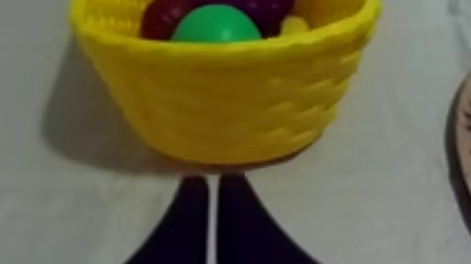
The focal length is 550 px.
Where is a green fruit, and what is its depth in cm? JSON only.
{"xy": [214, 24], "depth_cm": 39.8}
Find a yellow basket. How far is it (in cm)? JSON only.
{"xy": [219, 102], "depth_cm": 32.1}
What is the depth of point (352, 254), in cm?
31.3
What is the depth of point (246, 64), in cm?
29.9
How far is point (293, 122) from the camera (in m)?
0.35
